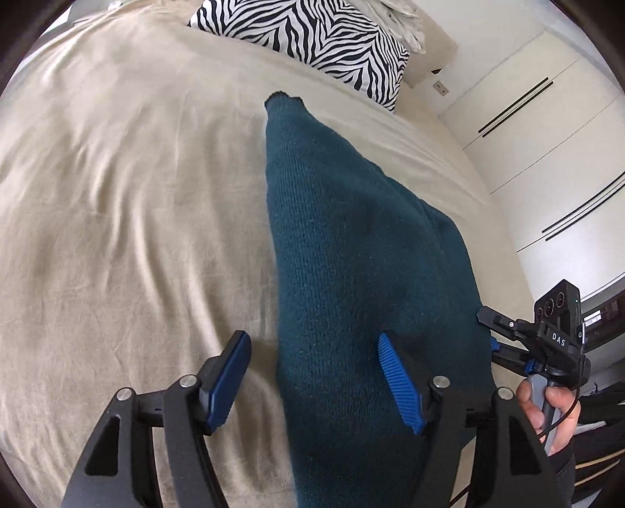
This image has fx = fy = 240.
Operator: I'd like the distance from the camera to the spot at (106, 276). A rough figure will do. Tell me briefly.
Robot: The estimated depth of the spot at (106, 276) from the camera is 89 millimetres.
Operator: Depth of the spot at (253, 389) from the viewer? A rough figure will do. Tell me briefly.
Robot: From the viewpoint of this photo, the spot at (253, 389) is 109 millimetres away.
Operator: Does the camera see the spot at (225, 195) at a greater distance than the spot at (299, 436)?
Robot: Yes.
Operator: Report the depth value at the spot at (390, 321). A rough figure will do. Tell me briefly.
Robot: The spot at (390, 321) has a depth from the camera of 129 millimetres.
